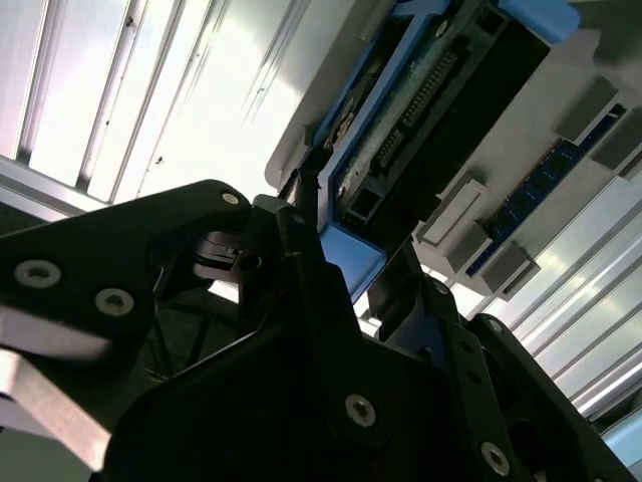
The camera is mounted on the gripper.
(1) Looking at this photo, what's the depth of the point at (516, 172)?
A. 268 millimeters B. 520 millimeters
Solution: A. 268 millimeters
(2) By how much does the camera's distance to the point at (204, 73) exceed its distance to the point at (403, 89)?
A. 131 millimeters B. 282 millimeters C. 604 millimeters
Solution: A. 131 millimeters
(3) how far is it the point at (516, 172) to the point at (204, 73)
A. 116 millimeters B. 213 millimeters C. 713 millimeters D. 389 millimeters
Solution: B. 213 millimeters
(4) Out of the point at (452, 15) and the point at (348, 381), which one is the farther away?
A. the point at (348, 381) B. the point at (452, 15)
Solution: B. the point at (452, 15)
(5) Camera distance of the point at (116, 269)?
A. 34 millimeters B. 70 millimeters
Solution: B. 70 millimeters
